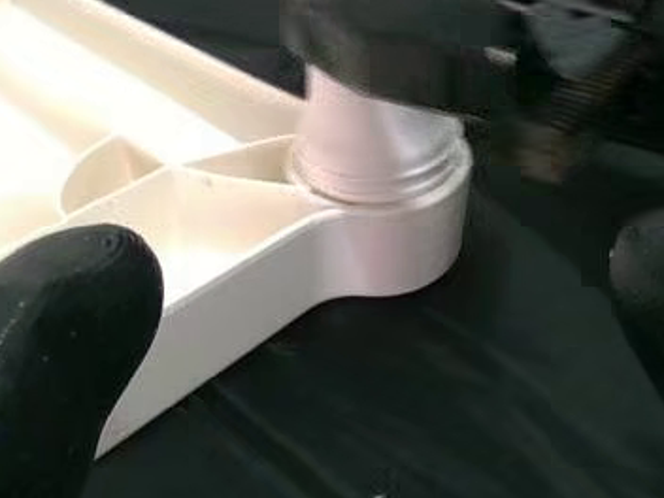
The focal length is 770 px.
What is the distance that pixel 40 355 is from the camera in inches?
2.73

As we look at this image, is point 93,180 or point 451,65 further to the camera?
point 93,180

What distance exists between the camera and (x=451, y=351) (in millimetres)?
212

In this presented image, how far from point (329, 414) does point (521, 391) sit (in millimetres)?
49

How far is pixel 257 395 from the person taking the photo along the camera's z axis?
0.205 metres

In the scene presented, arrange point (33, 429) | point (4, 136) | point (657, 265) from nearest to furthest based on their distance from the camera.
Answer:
1. point (33, 429)
2. point (657, 265)
3. point (4, 136)

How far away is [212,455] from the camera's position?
19.2 centimetres

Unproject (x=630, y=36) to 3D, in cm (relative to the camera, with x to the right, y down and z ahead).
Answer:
(5.5, -3.9, 14.2)

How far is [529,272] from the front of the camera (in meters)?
0.230

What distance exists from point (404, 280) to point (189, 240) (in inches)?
2.52

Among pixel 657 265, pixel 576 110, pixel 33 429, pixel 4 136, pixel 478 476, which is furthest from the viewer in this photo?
pixel 4 136

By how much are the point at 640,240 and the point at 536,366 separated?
116 millimetres

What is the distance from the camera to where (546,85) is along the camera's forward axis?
5.20 inches

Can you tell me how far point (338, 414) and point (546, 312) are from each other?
0.215 ft

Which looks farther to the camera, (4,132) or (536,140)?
(4,132)

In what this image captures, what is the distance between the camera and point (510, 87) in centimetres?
13.3

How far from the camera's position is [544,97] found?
0.437 ft

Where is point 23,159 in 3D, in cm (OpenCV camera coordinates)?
(-10.6, -3.1, 26.2)

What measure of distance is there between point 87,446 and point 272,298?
12.1cm

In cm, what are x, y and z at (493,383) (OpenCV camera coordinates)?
(4.1, 3.4, 20.3)

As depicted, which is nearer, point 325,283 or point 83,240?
point 83,240

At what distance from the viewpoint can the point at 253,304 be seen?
0.648 ft

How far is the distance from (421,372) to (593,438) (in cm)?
4.5
